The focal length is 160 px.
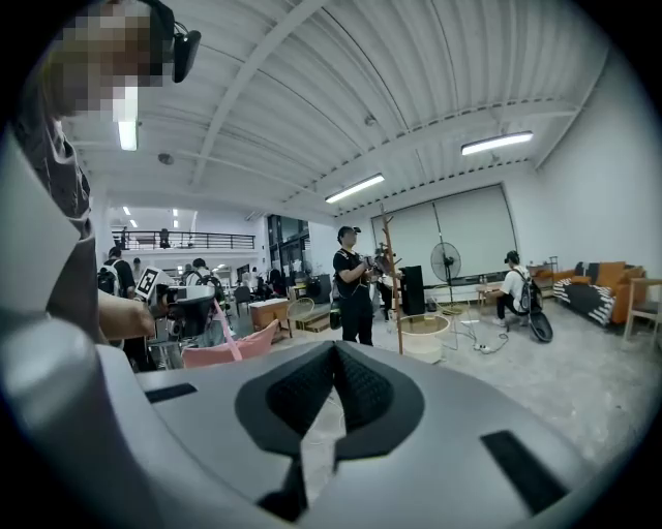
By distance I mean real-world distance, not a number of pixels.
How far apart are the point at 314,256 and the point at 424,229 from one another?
11.673 feet

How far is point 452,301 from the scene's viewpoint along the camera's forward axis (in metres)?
2.763

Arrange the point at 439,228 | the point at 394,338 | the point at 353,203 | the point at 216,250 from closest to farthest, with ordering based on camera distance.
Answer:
the point at 394,338 → the point at 439,228 → the point at 353,203 → the point at 216,250

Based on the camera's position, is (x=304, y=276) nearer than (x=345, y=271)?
No

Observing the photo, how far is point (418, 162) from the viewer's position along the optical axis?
238.5 cm

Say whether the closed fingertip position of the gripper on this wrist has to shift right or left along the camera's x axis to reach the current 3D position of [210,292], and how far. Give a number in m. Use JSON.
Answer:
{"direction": "left", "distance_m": 0.219}

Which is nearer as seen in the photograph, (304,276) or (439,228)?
(439,228)

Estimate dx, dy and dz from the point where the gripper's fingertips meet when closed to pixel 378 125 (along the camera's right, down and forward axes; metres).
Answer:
(0.552, -1.876, 1.463)

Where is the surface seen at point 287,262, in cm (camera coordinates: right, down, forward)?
(-182.3, -13.4, 568.6)

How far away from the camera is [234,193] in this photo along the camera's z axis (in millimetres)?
2495

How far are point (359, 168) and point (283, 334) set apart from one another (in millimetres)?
3353

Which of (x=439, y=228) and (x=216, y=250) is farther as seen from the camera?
(x=216, y=250)

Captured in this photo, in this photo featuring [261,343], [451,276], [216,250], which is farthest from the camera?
[216,250]

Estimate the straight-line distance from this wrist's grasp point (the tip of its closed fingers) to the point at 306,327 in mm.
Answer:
3335

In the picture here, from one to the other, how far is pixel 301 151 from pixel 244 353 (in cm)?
245.4

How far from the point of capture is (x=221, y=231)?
5.374m

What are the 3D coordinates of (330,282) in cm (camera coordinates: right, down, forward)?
(-16.7, 51.2, 492.1)

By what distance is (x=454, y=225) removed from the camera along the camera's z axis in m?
3.110

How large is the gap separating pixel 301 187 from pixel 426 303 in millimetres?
3563

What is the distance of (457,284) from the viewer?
2996mm

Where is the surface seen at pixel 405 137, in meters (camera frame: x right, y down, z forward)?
(0.982, -1.804, 1.708)

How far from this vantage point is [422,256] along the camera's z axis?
11.969 ft

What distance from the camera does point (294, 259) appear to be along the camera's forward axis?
5.502 meters

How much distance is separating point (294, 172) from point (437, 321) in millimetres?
3030

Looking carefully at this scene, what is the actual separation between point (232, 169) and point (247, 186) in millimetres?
550

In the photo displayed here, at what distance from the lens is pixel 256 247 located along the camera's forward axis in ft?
19.059

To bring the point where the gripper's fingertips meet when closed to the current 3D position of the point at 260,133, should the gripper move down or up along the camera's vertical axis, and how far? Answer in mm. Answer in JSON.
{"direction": "up", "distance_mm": 1675}
